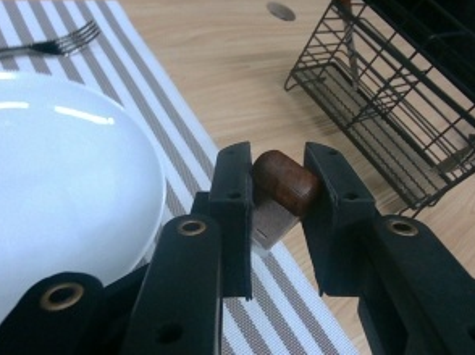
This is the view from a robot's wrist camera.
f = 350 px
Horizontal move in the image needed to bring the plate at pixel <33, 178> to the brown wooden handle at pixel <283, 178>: right.
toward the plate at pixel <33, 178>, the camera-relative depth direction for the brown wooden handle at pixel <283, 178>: farther
